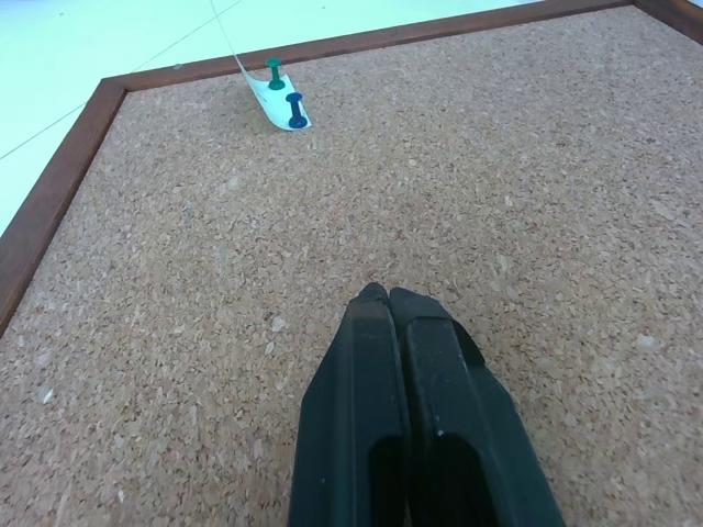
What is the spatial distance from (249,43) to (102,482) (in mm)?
255

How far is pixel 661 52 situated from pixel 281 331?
0.190m

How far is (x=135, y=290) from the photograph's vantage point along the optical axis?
0.123m

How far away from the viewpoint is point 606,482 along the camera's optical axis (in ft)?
0.252

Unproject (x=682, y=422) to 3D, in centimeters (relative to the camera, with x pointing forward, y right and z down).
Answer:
(8.2, 6.3, 3.0)

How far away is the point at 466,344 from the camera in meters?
0.080

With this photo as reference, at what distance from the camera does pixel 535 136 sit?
147 mm

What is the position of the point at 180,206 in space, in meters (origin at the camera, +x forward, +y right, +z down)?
(0.146, -0.058, -0.020)

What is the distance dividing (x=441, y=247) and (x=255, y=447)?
0.224 feet

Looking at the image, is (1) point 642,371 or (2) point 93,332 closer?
(1) point 642,371

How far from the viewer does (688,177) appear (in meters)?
0.126

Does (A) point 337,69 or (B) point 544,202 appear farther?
(A) point 337,69

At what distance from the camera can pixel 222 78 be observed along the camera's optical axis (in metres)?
0.212

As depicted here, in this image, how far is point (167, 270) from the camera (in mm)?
126

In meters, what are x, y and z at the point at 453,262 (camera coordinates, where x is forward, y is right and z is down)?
(0.115, 0.027, -0.001)

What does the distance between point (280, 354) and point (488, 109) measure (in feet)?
0.397

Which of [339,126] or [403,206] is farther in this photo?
[339,126]

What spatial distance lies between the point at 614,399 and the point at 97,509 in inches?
4.15

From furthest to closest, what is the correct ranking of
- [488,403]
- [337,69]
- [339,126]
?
[337,69] > [339,126] > [488,403]

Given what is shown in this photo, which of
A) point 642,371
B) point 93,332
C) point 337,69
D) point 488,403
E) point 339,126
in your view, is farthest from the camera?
point 337,69

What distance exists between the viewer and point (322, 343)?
103mm

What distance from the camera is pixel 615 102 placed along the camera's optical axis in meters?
0.155

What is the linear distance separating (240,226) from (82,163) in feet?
0.281
